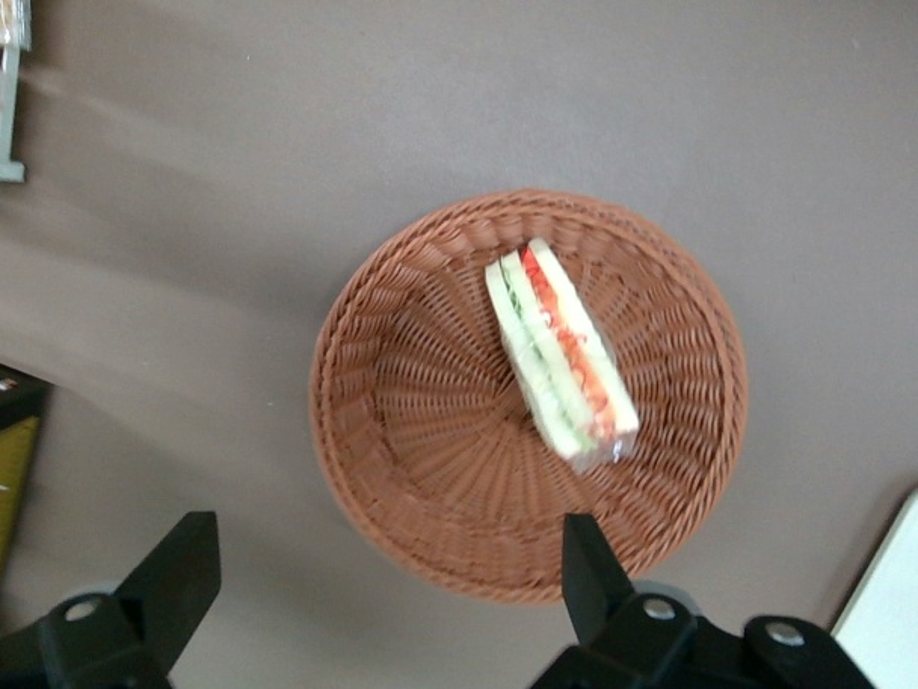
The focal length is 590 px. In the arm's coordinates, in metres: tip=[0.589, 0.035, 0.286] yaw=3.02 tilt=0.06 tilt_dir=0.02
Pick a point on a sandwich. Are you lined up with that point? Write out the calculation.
Sandwich: at (562, 351)
Where the gripper would land: (440, 342)
Gap right in the picture ≈ 0.075 m
Gap up in the picture ≈ 0.009 m
Picture right, in the arm's axes = (cos(yaw), sin(yaw)) = (cos(3.02), sin(3.02)) = (-0.993, 0.121)
Picture up, in the arm's axes = (-sin(yaw), cos(yaw)) = (-0.121, -0.993)
Move = gap right · picture right + gap up · picture up = 0.075 · (-0.993, 0.121) + 0.009 · (-0.121, -0.993) = (-0.076, 0.000) m
Goal = tip + move = (0.589, 0.035) + (-0.076, 0.000) = (0.513, 0.035) m
Length of the move = √((-0.076)² + 0.000²) = 0.076 m
Lined up (within 0.02 m)? 0.076 ≥ 0.02, so no
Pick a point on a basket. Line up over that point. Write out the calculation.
Basket: at (405, 461)
Where the gripper would land: (440, 342)
Gap right in the picture ≈ -0.029 m
Gap up in the picture ≈ -0.095 m
Picture right, in the arm's axes = (cos(yaw), sin(yaw)) = (cos(3.02), sin(3.02)) = (-0.993, 0.121)
Picture up, in the arm's axes = (-sin(yaw), cos(yaw)) = (-0.121, -0.993)
Move = gap right · picture right + gap up · picture up = -0.029 · (-0.993, 0.121) + (-0.095) · (-0.121, -0.993) = (0.040, 0.091) m
Goal = tip + move = (0.589, 0.035) + (0.040, 0.091) = (0.629, 0.126) m
Length of the move = √(0.040² + 0.091²) = 0.099 m
Lined up to begin with (within 0.02 m)? 0.099 ≥ 0.02, so no
